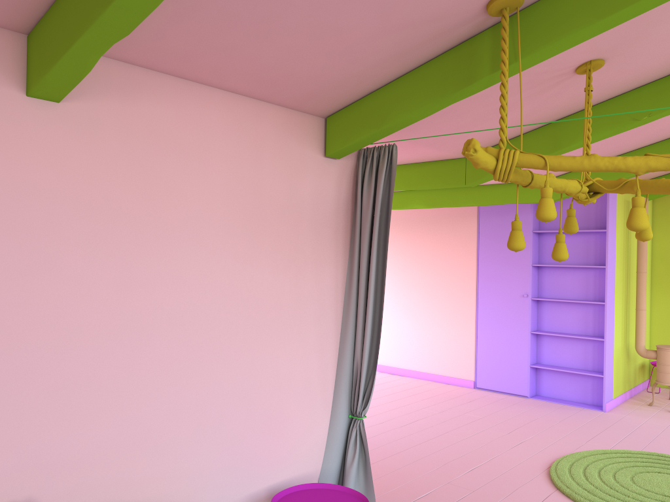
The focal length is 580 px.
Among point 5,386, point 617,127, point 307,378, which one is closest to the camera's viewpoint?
point 5,386

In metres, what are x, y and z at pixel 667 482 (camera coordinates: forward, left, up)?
(4.99, -2.86, -1.93)

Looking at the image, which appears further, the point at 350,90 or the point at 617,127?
the point at 617,127

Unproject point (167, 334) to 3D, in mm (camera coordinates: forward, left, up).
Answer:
(3223, 929, -426)

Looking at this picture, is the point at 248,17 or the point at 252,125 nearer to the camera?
the point at 248,17

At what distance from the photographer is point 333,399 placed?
427cm

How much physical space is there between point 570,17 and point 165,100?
219 cm

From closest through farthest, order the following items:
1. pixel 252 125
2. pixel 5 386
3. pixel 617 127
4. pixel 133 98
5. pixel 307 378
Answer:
pixel 5 386, pixel 133 98, pixel 252 125, pixel 307 378, pixel 617 127

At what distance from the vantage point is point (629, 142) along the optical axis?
20.3ft

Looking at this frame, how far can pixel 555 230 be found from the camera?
8126mm

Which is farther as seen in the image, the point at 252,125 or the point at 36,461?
the point at 252,125

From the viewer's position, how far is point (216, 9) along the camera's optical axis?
8.89ft

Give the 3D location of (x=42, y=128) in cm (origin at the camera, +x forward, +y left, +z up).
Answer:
(270, 136, 60)

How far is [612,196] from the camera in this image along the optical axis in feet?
24.7

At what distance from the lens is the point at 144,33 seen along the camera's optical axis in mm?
2788

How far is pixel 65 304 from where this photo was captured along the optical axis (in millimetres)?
2796

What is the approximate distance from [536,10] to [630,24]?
2.86 ft

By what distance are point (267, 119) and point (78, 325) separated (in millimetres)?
1737

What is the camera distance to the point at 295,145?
394cm

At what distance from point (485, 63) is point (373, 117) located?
2.71 feet

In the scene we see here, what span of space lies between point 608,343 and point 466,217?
2.64 m

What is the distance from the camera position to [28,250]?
2.67 metres

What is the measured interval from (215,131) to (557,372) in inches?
254
